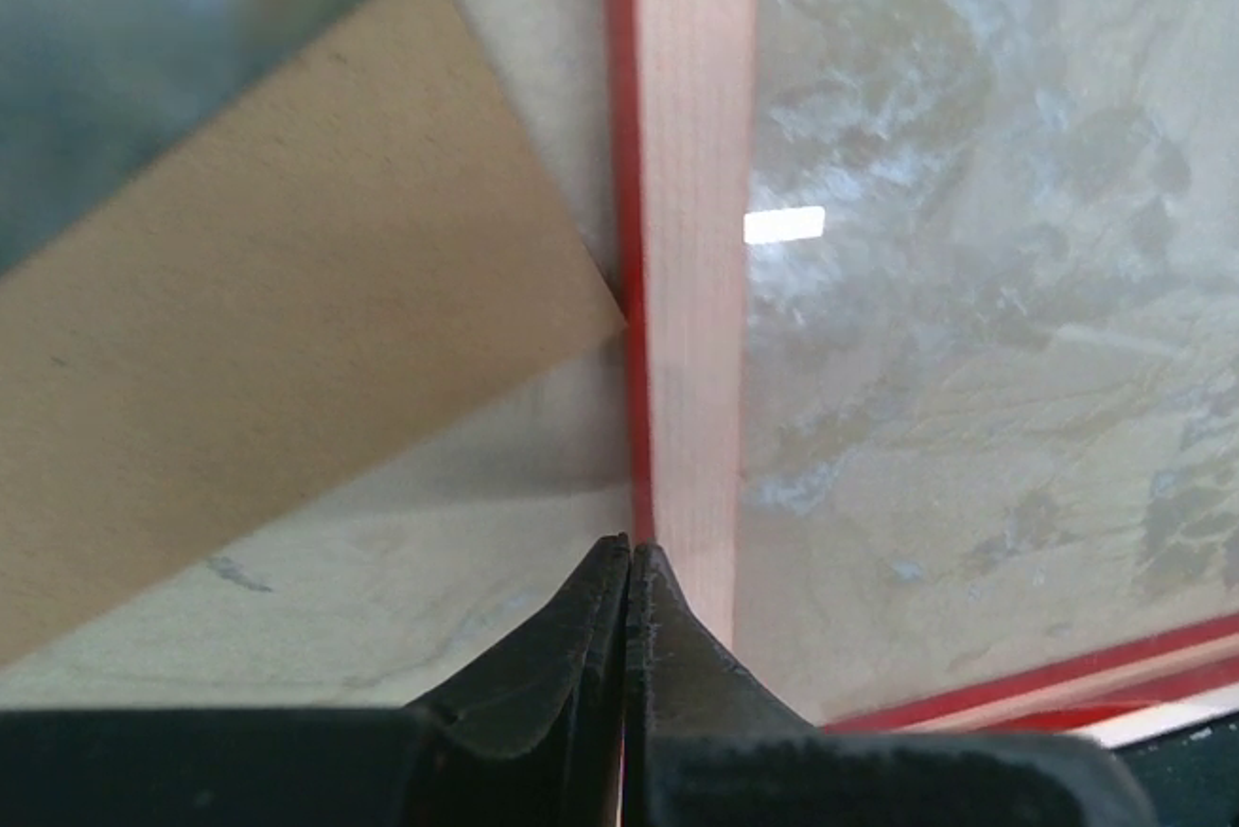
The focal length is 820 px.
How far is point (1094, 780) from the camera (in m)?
0.03
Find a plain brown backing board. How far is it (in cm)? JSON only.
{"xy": [330, 275], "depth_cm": 12.4}
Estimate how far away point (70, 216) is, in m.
0.11
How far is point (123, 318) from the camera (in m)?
0.12
